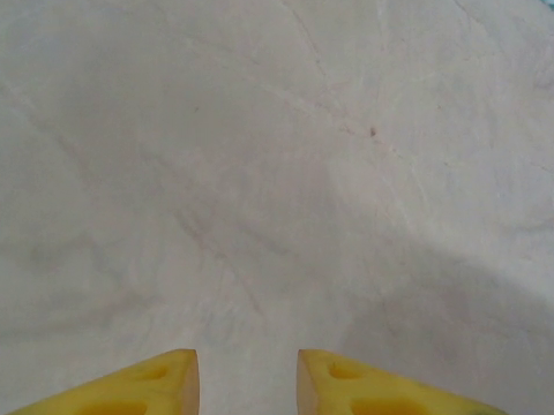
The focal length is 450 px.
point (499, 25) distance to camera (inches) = 10.3
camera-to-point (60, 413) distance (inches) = 2.5
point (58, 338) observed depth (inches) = 5.3
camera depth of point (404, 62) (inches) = 8.7
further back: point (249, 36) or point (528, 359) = point (528, 359)
